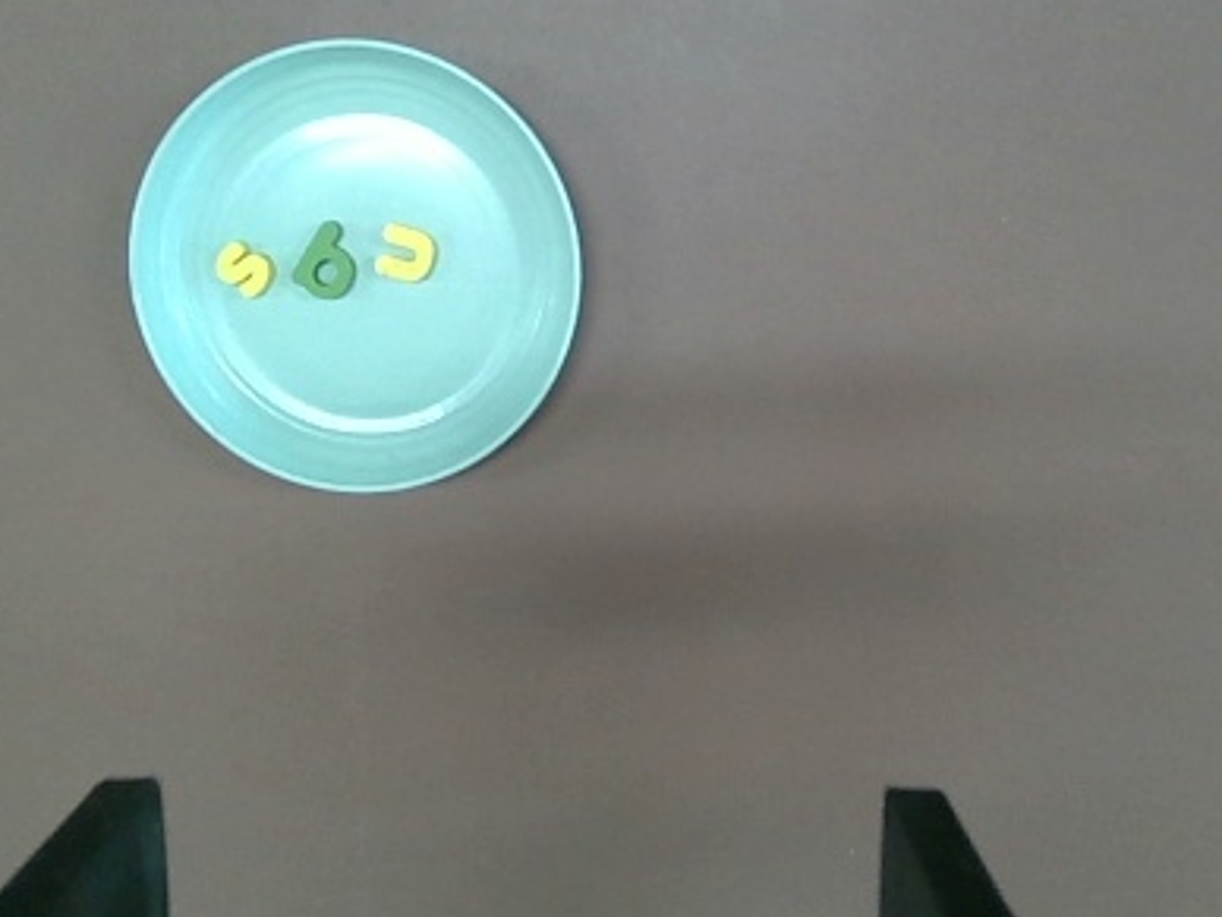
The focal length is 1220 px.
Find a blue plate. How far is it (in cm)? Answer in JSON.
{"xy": [351, 219], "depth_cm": 55.0}
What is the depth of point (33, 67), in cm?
54.6
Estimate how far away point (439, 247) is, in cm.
55.0
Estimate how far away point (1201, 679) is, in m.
0.566
